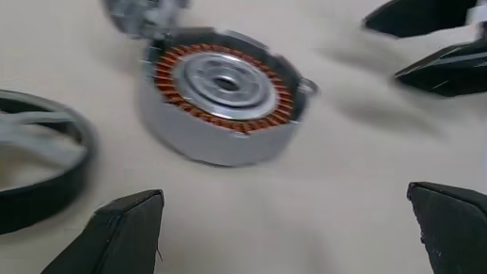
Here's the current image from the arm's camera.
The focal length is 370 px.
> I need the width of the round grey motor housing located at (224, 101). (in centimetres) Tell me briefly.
7.9 cm or so.
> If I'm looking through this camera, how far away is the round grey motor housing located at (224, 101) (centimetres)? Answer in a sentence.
The round grey motor housing located at (224, 101) sits about 17.2 cm away.
